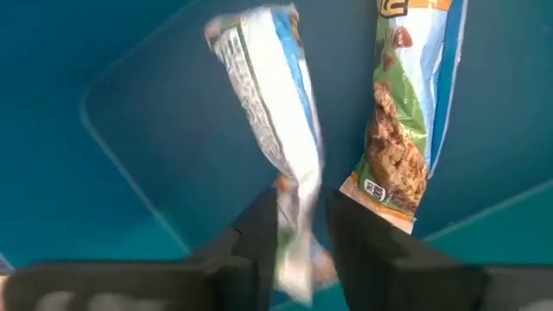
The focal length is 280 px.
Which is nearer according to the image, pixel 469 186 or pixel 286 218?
pixel 286 218

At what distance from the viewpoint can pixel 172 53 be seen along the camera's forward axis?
14.2 cm

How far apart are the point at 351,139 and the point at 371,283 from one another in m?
0.082

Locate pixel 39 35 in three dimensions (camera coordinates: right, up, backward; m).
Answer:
(-0.087, 0.043, -0.102)

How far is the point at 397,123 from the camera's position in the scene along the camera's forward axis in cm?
10.7

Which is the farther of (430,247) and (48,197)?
(48,197)

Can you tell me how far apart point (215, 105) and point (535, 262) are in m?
0.154

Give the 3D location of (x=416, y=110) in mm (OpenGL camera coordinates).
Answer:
(52, 16, -104)

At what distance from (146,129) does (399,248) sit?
0.141 meters

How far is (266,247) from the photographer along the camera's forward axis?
0.069 meters

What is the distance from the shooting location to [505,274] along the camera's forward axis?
33 millimetres

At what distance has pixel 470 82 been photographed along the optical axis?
0.126 meters

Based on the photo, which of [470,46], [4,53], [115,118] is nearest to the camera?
[4,53]

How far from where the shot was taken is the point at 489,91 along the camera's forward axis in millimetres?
126

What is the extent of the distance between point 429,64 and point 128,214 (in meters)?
0.158

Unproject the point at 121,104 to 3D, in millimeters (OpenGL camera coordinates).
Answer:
(-86, 27, -153)

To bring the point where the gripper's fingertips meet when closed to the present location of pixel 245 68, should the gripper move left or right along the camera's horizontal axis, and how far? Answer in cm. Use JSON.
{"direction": "left", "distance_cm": 2.2}

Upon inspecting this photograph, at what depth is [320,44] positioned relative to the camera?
0.428 feet

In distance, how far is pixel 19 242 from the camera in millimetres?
102

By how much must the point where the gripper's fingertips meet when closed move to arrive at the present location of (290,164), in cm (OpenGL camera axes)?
(-0.5, 1.4, -0.2)

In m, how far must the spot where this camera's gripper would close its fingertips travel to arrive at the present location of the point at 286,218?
0.013

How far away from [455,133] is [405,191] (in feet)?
0.154

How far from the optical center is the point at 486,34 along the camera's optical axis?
0.121 metres

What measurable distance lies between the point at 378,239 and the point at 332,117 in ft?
0.268

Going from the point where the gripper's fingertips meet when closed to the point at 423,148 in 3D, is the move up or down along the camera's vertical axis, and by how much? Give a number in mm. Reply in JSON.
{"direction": "up", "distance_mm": 20}

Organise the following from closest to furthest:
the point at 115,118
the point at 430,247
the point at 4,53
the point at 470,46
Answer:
the point at 430,247, the point at 4,53, the point at 470,46, the point at 115,118
